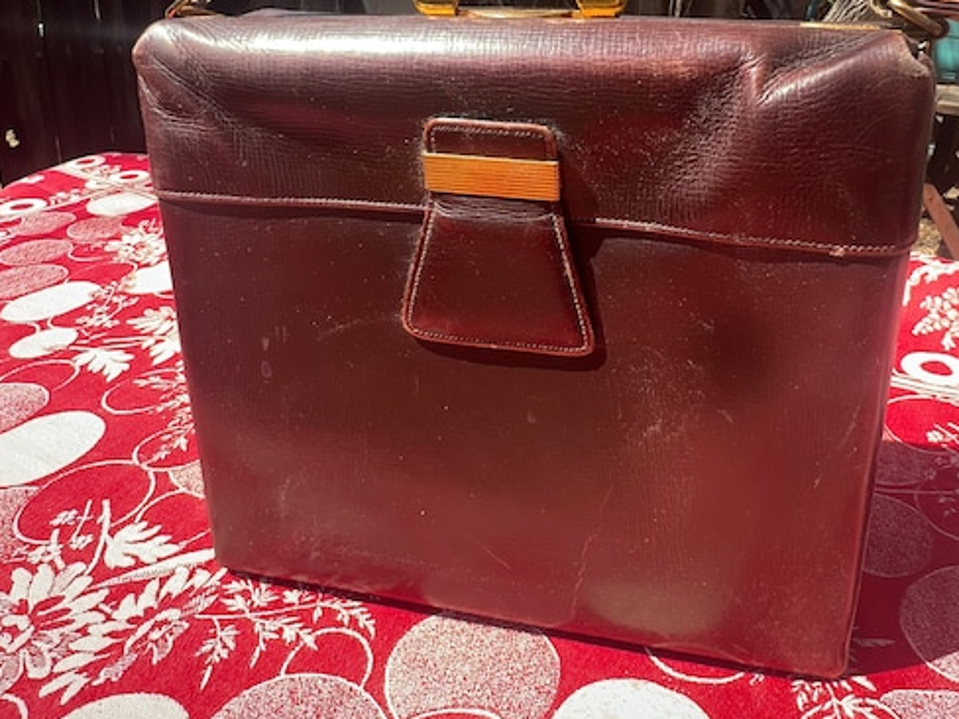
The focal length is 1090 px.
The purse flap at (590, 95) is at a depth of 31.4 cm.
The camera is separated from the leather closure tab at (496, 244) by 32.7 cm.
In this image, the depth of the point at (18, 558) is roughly 40.4 cm.
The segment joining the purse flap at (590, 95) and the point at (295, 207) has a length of 10.2 cm.
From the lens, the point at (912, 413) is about 51.4 cm away.
